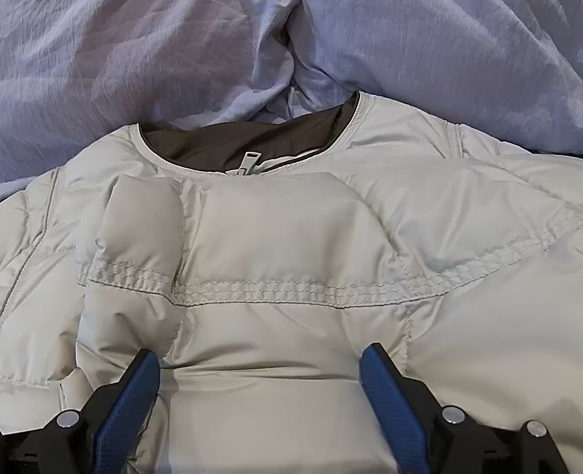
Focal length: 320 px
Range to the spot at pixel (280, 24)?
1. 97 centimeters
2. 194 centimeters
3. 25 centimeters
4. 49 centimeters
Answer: 3.
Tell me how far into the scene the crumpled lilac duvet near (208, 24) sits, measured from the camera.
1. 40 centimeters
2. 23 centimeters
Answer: 2.
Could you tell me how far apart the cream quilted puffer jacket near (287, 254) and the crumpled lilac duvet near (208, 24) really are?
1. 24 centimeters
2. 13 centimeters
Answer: 1.
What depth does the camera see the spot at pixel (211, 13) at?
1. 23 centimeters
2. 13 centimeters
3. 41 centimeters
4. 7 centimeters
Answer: 1.
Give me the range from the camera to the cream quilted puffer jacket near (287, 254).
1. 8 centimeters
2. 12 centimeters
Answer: 2.
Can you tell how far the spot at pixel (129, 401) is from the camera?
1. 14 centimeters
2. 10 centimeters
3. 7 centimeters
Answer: 3.
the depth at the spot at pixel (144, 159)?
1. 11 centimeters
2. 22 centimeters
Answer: 2.
